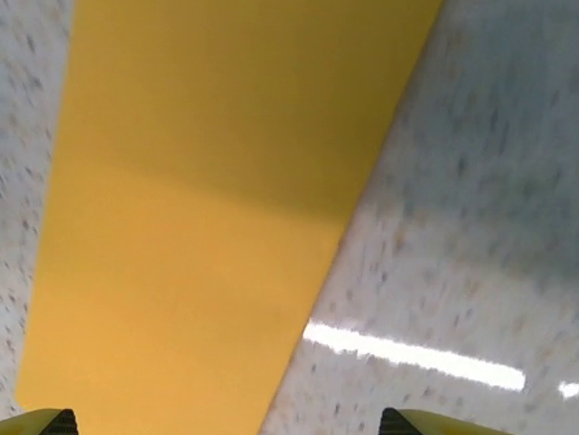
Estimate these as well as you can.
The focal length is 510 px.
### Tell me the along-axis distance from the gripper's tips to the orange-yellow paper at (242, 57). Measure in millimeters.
About 71mm.

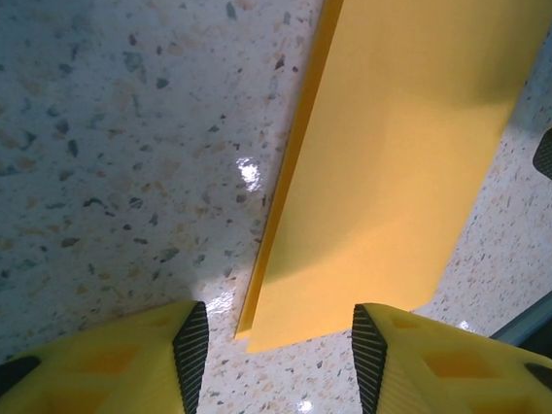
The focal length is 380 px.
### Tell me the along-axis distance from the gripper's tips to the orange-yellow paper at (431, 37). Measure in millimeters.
About 44mm.

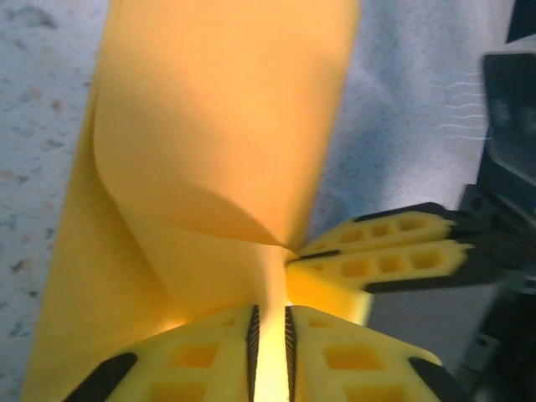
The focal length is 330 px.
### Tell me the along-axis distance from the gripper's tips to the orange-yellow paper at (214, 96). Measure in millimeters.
About 29mm.

